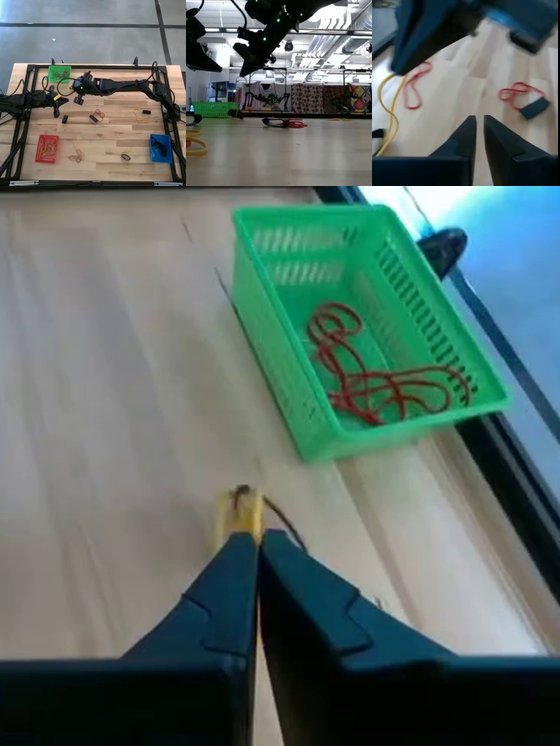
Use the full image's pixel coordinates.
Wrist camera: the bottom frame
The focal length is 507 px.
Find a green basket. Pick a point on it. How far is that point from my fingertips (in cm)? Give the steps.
Where the fingertips would meet: pixel (262, 552), depth ≈ 10.9 cm
Green basket: pixel (368, 328), depth ≈ 33.9 cm
Ahead = object depth - fingertip depth = 33.9 - 10.9 = 23.0 cm
Right of the fingertips ≈ 9.3 cm
Down from the fingertips ≈ -11.1 cm
Distance = √(ahead² + right² + down²) = √(23.0² + 9.3² + (-11.1)²) = 27.2 cm
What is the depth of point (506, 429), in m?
0.305
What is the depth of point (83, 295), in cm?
30.0
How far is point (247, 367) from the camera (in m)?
0.305
